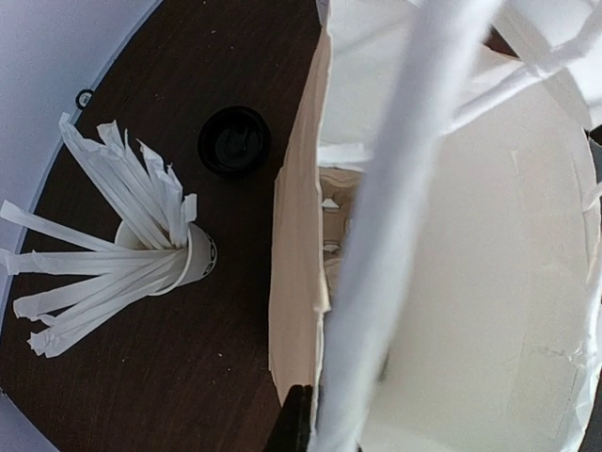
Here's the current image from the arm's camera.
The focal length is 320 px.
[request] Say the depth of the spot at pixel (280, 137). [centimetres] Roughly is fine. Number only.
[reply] 39
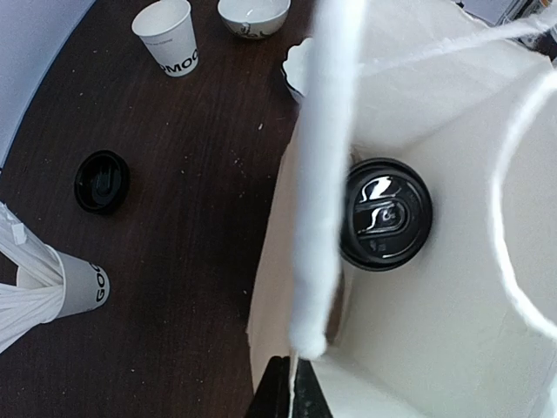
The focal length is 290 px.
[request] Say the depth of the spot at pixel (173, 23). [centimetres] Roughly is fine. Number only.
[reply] 32
